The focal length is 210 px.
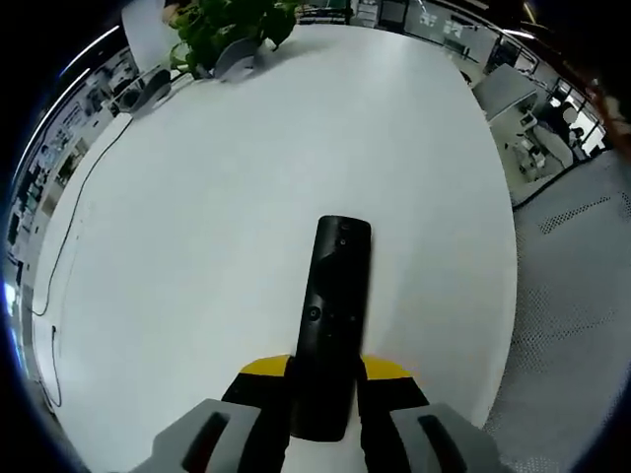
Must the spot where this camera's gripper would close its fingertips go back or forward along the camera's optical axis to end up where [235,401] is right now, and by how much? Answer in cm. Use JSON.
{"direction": "back", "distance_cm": 6.5}

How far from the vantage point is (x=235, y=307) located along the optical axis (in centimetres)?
13.2

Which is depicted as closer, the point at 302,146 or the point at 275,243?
the point at 275,243

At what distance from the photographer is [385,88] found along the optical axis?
244 millimetres

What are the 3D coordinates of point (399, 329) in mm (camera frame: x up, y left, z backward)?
(-51, -50, -128)

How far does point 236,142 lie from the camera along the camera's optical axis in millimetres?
190

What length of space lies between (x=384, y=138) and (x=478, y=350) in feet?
0.72

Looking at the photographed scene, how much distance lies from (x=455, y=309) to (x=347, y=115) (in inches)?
9.07

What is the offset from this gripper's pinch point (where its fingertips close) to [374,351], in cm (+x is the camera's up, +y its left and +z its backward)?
(-1.3, -3.4, 0.1)

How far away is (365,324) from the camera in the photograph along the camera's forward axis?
0.13 meters

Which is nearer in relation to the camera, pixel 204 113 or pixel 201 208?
pixel 201 208

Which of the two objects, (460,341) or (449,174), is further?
(449,174)

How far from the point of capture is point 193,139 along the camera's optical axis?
19.8 cm

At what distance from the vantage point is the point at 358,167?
175mm

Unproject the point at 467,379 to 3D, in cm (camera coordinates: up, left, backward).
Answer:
(-9.8, -11.0, -11.2)

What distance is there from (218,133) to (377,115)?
0.643ft

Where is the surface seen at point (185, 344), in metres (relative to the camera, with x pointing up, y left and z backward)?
(-0.069, 0.107, -0.120)

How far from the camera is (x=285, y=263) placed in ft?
0.47

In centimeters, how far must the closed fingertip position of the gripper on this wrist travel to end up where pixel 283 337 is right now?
2.6

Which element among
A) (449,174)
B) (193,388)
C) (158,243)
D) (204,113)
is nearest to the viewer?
(193,388)

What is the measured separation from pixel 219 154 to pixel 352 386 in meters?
0.24

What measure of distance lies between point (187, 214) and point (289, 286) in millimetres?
119

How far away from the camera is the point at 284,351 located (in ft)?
0.40

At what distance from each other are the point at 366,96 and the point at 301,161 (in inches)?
6.59

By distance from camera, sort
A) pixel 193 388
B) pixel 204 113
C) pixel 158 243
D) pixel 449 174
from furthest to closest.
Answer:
1. pixel 204 113
2. pixel 449 174
3. pixel 158 243
4. pixel 193 388

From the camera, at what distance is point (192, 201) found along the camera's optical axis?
6.42 inches

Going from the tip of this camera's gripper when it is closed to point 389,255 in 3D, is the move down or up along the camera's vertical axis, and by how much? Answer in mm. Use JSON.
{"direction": "up", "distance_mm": 49}
